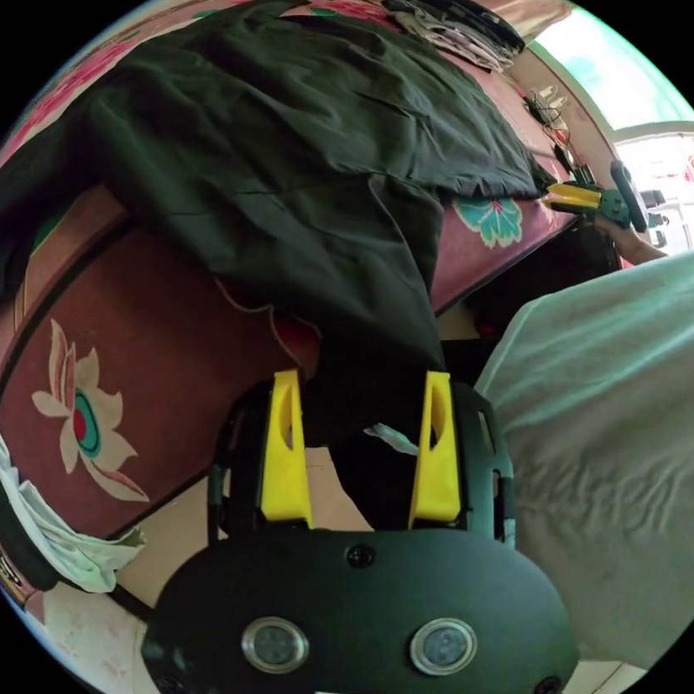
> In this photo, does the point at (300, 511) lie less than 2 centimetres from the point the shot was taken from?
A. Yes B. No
B
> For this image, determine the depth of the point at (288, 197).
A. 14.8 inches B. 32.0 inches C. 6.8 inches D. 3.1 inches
C
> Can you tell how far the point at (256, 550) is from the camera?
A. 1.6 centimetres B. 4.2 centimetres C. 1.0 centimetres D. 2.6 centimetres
B
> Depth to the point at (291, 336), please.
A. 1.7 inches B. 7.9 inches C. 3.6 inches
B
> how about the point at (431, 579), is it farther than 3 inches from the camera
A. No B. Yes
A
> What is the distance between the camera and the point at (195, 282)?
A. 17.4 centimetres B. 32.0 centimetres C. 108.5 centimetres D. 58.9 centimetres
A
